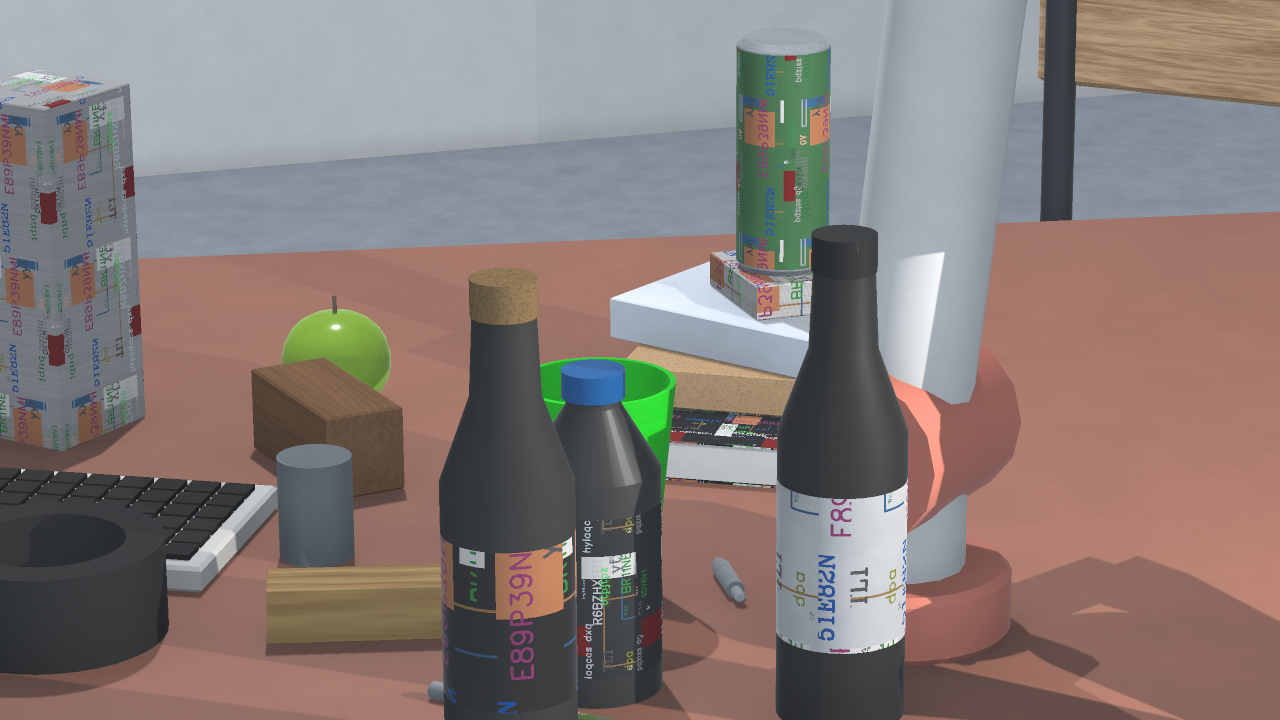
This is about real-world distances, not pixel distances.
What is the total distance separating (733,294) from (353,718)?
48.4cm

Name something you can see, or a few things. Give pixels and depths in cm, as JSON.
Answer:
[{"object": "bottle", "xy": [613, 538], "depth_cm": 173.0}, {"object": "plug", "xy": [728, 579], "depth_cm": 189.2}]

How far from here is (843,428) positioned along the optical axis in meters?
1.68

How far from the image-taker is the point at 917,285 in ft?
5.78

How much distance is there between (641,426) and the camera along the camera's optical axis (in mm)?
1836

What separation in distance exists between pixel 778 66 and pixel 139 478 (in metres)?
0.42

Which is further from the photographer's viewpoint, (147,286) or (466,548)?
(147,286)

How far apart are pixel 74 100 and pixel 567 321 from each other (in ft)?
1.32

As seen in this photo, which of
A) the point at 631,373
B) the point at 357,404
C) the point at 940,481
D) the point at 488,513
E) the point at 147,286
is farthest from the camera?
the point at 147,286

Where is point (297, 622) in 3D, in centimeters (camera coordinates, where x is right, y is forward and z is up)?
(-16.8, 183.2, -12.9)

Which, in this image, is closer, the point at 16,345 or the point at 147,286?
the point at 16,345

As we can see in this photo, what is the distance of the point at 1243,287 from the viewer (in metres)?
2.42

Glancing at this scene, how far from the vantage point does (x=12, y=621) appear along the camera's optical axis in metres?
1.79

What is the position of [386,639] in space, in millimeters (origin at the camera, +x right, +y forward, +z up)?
(-124, 1838, -137)

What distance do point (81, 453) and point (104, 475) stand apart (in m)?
0.09

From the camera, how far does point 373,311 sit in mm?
2376

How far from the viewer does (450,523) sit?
64.33 inches

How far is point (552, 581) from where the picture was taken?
5.371 feet
